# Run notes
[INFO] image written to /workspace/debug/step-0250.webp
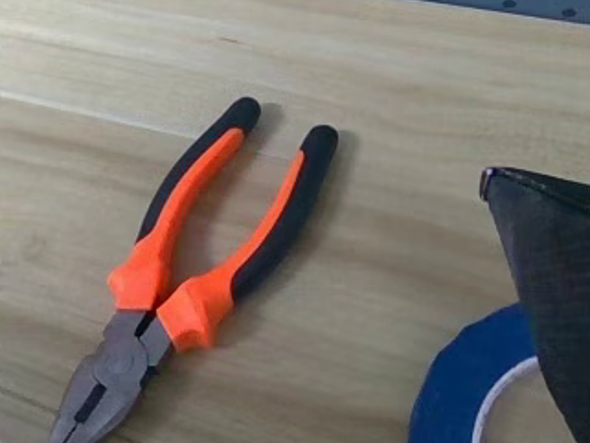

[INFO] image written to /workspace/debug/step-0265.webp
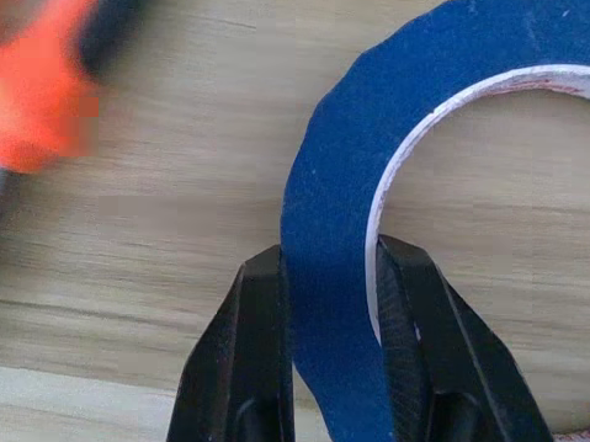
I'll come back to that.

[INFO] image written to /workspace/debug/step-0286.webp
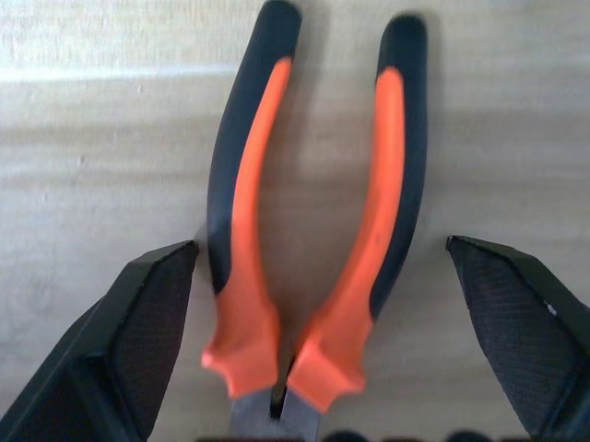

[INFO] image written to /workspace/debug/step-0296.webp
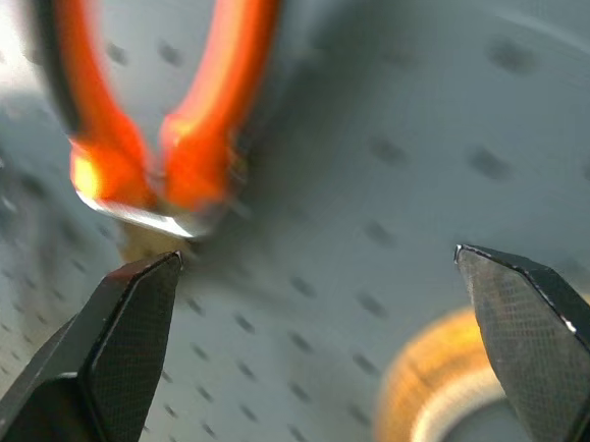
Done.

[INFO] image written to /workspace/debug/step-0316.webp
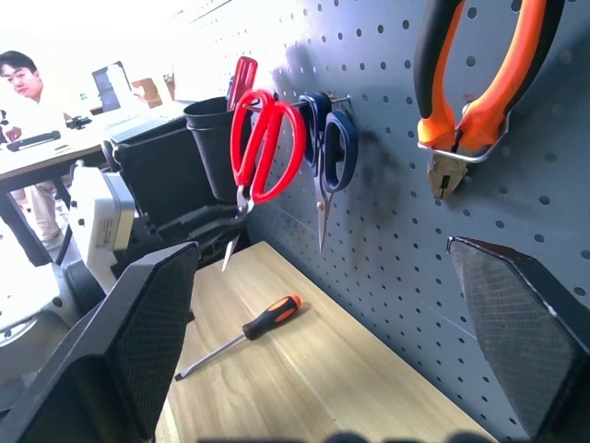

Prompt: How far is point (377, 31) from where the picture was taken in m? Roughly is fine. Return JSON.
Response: {"value_m": 0.25}

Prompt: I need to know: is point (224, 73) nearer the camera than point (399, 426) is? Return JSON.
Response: {"value": false}

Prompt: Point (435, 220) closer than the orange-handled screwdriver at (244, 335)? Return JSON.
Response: {"value": true}

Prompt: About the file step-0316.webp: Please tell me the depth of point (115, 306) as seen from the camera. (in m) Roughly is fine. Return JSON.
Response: {"value_m": 0.07}

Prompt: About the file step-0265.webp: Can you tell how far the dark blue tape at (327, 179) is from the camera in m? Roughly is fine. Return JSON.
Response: {"value_m": 0.10}

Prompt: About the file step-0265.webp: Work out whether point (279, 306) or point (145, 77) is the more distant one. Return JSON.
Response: {"value": "point (145, 77)"}

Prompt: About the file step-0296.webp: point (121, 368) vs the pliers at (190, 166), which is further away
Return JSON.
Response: {"value": "pliers at (190, 166)"}

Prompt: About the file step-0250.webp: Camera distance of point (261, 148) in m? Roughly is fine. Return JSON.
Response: {"value_m": 0.30}

